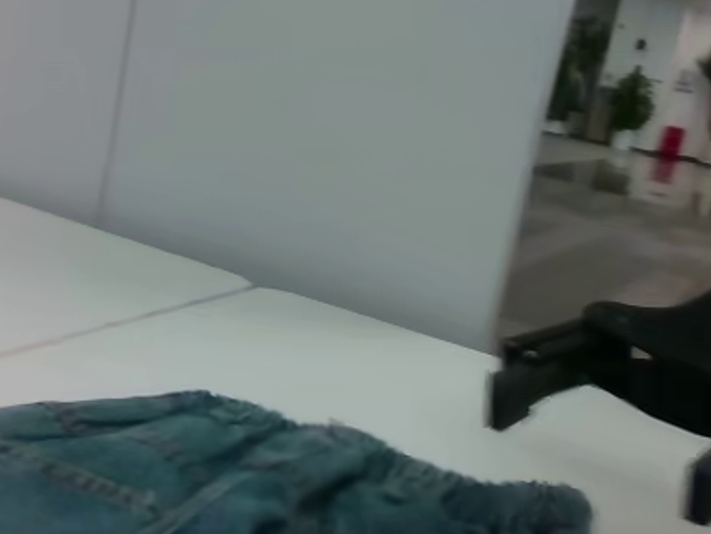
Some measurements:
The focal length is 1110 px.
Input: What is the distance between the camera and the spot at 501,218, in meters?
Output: It's roughly 0.907 m from the lens.
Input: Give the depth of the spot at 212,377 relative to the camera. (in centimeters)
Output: It's roughly 69.1 cm from the lens.
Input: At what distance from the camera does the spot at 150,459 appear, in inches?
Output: The depth is 19.6 in.
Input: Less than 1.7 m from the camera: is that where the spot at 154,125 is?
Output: yep
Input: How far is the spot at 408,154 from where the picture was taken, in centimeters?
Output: 92.5 cm from the camera.
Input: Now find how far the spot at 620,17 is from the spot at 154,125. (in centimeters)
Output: Close to 307.6 cm.
